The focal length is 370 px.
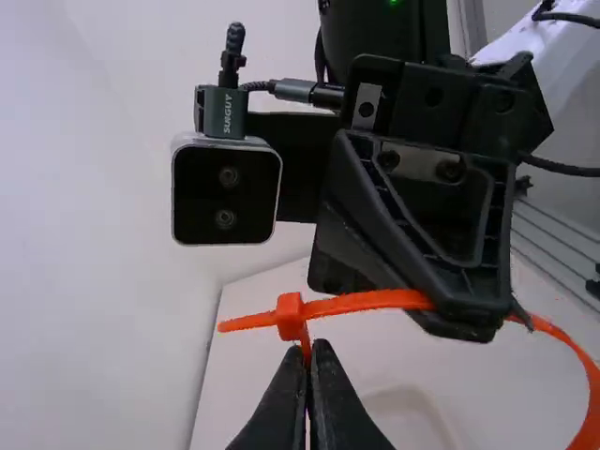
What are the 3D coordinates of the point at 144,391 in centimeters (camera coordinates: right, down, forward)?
(-25.6, 25.6, 57.0)

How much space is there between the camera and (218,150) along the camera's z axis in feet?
0.442

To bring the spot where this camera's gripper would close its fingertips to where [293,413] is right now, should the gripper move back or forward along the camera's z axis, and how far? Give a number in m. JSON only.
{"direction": "back", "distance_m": 0.034}

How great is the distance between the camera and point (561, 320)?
56.7cm

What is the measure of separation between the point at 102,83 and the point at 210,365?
0.656 meters

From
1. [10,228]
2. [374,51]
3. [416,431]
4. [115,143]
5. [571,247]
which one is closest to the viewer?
[374,51]

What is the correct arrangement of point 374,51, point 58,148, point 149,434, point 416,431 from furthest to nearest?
point 58,148 > point 149,434 > point 416,431 > point 374,51

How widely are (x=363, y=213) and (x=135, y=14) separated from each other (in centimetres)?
86.4

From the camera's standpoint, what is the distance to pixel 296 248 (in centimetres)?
102.3

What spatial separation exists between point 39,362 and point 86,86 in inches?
22.13

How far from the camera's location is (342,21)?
0.653 feet

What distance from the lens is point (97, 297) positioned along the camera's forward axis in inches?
21.53

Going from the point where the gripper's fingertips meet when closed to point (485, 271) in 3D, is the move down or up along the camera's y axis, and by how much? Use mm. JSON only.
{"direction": "up", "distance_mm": 24}

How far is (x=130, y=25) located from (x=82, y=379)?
2.266 ft

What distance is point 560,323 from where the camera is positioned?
56.3cm

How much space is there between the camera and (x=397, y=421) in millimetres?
510

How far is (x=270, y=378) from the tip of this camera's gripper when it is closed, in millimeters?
625

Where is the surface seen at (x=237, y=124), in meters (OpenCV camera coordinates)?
(-0.027, -0.041, 0.143)

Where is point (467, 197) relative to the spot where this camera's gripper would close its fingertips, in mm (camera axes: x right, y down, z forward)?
(54, -45, 30)

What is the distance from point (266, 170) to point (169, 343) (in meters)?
0.643

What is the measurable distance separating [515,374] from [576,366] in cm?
7.8

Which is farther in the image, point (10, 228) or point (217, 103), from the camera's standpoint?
point (10, 228)

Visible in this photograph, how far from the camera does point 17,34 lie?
23.31 inches

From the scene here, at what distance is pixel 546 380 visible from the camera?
1.623 feet

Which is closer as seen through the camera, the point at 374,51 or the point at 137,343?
the point at 374,51

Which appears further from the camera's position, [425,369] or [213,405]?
[213,405]

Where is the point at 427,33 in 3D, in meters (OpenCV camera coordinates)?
(0.069, -0.113, 0.210)
